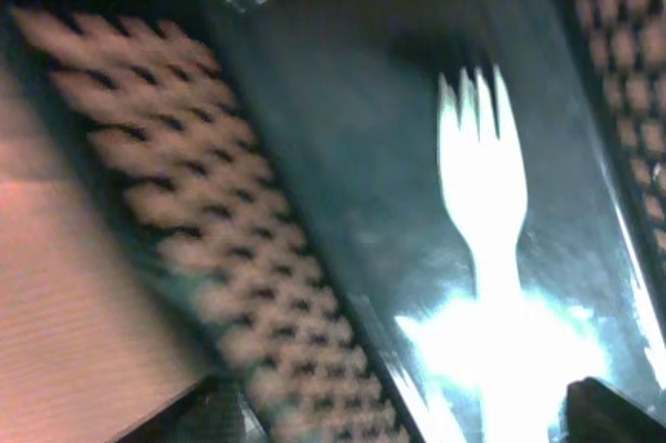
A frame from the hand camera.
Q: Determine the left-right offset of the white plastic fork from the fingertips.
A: Seen from the wrist camera, the white plastic fork is offset from the fingertips by 2.9 centimetres to the right.
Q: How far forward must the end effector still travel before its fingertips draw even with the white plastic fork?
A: Along the gripper's pointing direction, the white plastic fork lies ahead of the fingertips by 9.4 centimetres.
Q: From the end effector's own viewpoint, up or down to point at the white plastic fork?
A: To point straight at the white plastic fork, the robot's hand shifts in its camera picture up.
